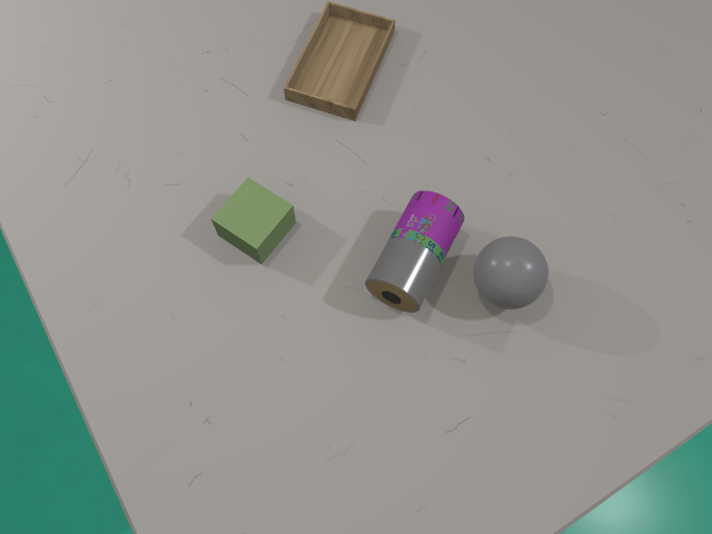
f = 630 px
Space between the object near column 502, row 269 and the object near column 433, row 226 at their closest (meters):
0.016
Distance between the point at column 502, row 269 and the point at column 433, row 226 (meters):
0.044
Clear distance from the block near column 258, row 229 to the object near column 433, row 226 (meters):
0.057
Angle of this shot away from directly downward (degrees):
23
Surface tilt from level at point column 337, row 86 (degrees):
0
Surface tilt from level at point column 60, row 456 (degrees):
0
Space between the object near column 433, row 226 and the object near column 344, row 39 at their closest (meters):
0.073
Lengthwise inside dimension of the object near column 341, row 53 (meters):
0.076
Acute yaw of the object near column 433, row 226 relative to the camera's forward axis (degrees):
26
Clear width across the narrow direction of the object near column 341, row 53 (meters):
0.045
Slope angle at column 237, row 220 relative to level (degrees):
0
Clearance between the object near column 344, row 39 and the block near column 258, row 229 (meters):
0.073
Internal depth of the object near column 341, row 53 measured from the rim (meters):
0.010
